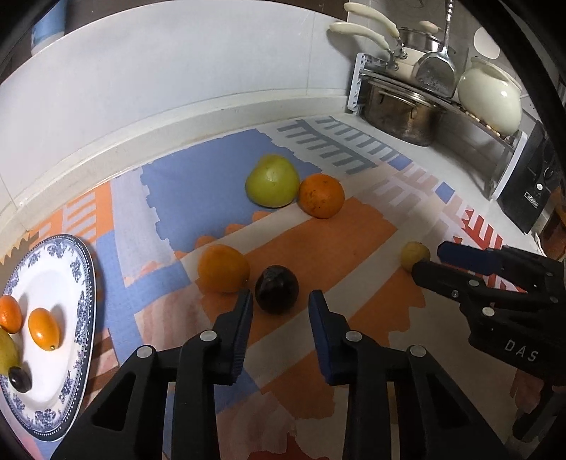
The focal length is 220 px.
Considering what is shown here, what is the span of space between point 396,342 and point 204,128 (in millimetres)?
358

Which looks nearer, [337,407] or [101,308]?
[337,407]

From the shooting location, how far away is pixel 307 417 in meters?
0.091

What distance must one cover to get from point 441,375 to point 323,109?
494 millimetres

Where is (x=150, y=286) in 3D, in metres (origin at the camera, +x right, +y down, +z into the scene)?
(-0.096, 0.034, 0.139)

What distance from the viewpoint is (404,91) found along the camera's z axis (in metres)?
0.302

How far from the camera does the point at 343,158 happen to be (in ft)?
0.918

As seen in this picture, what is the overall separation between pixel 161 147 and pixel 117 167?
0.073m

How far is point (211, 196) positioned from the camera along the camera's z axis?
0.208 m

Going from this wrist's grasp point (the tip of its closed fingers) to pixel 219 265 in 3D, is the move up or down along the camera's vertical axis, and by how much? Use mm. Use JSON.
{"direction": "up", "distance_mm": 19}

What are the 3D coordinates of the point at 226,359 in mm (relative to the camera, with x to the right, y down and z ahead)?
(-19, 43, 68)

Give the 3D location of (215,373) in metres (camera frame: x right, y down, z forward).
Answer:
(-0.022, 0.046, 0.063)

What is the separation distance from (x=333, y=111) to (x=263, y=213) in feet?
1.265

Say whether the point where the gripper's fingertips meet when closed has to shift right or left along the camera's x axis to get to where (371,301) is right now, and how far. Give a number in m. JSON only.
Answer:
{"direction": "right", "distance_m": 0.066}

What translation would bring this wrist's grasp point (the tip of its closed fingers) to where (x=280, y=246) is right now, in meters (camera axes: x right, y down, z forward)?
(0.000, -0.030, 0.041)

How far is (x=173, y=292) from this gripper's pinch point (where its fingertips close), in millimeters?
76

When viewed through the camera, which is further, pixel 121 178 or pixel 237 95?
pixel 237 95

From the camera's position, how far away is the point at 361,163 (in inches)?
10.83

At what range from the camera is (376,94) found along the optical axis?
352 mm

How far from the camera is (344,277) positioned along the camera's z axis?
155 millimetres

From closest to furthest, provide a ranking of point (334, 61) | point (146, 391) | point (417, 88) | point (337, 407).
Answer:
1. point (146, 391)
2. point (337, 407)
3. point (417, 88)
4. point (334, 61)

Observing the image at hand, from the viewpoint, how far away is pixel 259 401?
0.319 feet

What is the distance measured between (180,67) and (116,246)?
0.839ft

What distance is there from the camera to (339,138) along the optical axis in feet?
1.069

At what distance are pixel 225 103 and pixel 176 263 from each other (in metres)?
0.277

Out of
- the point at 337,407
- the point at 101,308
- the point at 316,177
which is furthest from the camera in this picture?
the point at 316,177
